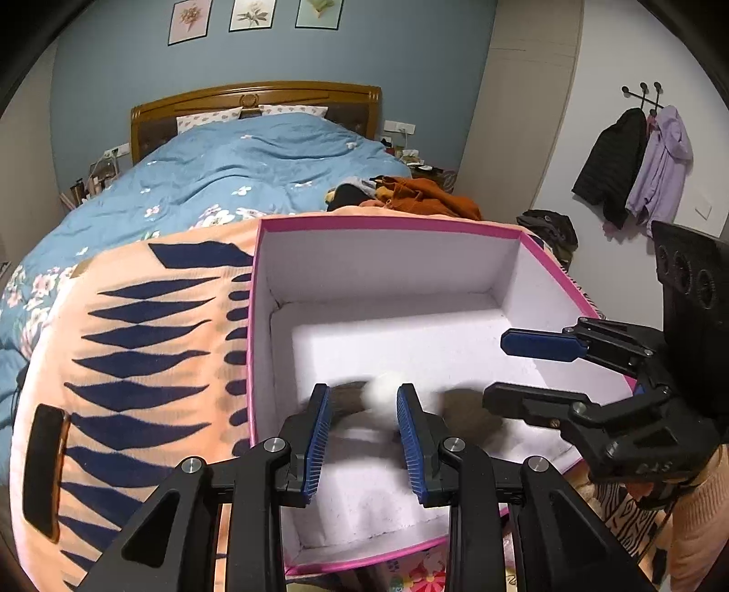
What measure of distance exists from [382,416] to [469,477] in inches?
6.45

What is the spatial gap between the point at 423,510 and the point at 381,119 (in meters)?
2.249

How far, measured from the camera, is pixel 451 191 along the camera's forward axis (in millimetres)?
2307

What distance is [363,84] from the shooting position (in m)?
1.460

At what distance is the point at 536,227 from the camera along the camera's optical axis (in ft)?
4.245

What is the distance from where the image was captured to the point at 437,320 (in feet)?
1.027

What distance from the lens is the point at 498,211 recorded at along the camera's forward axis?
6.044ft

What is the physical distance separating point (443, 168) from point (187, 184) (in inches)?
80.82

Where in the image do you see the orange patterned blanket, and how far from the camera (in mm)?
(151, 346), 231 mm

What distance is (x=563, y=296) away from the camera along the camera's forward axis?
0.241 meters

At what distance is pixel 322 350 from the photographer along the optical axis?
262 mm

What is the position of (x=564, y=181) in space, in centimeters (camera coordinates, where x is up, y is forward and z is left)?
(84.7, 122.4, -120.0)

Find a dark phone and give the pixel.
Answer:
(43, 469)

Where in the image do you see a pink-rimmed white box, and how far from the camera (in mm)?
(387,223), 246 mm

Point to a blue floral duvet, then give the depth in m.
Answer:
(237, 169), 0.855 m

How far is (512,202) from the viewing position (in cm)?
168.3

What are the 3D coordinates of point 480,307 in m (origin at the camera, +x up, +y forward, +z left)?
(0.018, 0.341, -0.148)

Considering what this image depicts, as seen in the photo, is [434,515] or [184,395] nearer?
[434,515]

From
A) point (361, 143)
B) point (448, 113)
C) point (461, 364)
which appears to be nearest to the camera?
point (461, 364)

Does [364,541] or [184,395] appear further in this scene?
[184,395]

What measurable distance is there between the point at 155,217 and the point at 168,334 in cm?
74.3
